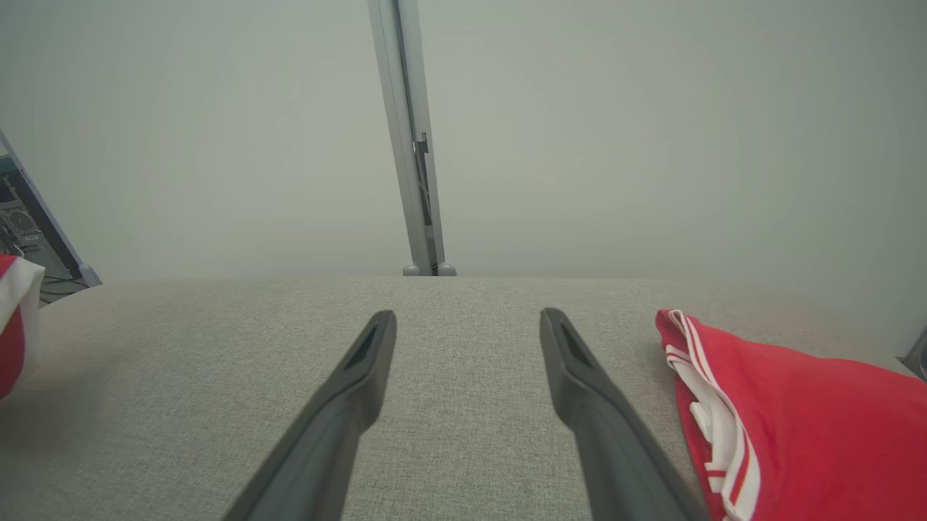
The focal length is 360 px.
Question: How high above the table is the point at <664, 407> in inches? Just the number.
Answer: 0.0

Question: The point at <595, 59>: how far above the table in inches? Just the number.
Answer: 9.3

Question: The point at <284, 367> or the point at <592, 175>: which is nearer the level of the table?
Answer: point at <284, 367>

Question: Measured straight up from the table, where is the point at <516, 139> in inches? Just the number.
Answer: 5.0

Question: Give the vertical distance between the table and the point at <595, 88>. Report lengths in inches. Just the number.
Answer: 7.8

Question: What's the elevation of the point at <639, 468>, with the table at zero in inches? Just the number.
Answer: 5.8

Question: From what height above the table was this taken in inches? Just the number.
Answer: 8.0

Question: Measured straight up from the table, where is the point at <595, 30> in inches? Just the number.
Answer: 10.8

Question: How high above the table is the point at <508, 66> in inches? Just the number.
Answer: 9.3

